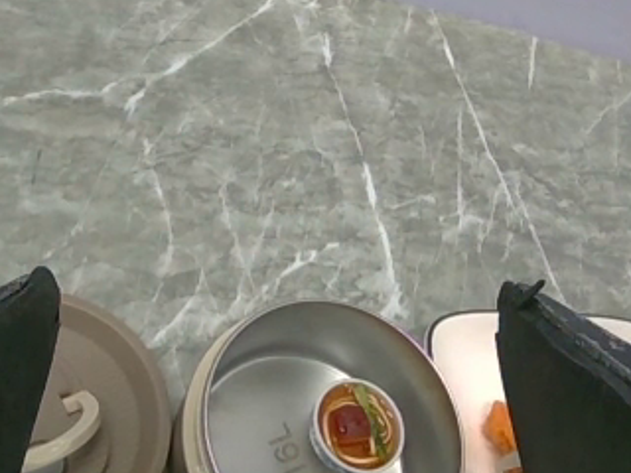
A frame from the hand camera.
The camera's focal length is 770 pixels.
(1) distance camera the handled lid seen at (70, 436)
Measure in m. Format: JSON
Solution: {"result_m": 0.280}
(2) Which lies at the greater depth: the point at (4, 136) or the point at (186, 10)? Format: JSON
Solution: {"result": "point at (186, 10)"}
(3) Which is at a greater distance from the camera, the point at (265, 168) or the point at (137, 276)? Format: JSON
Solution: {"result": "point at (265, 168)"}
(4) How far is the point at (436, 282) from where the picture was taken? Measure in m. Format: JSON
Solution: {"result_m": 0.433}
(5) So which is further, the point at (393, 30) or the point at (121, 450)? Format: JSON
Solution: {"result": "point at (393, 30)"}
